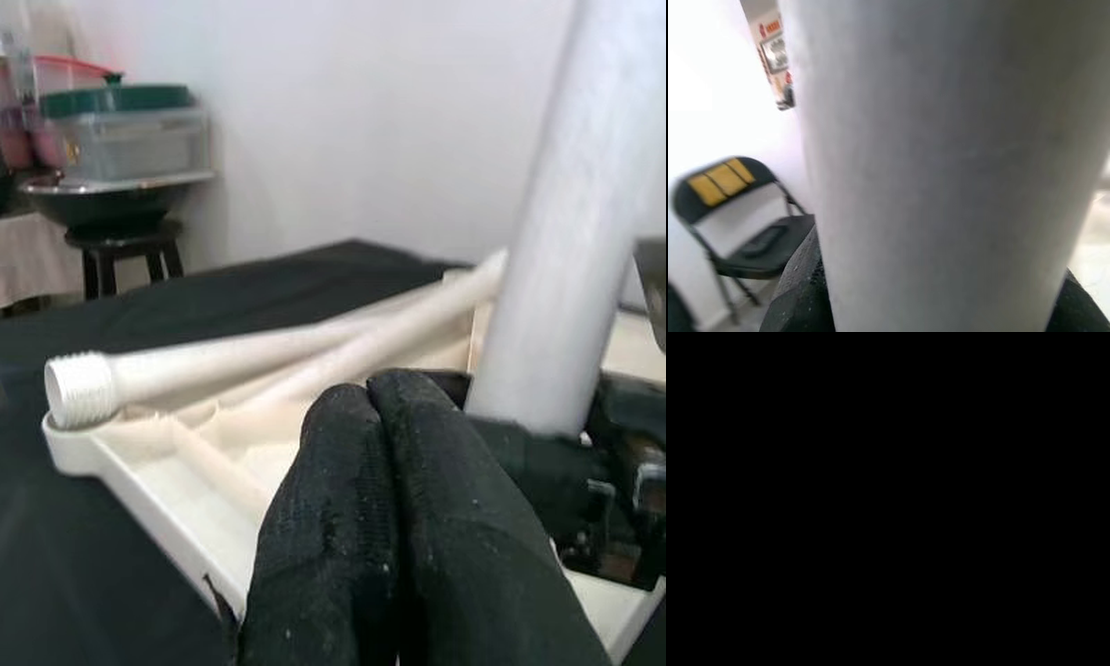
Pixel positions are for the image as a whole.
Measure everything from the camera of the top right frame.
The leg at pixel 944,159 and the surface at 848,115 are 0.018 m apart.
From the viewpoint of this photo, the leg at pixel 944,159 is 0.048 m away.
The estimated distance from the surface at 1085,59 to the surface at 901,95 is 0.030 m.
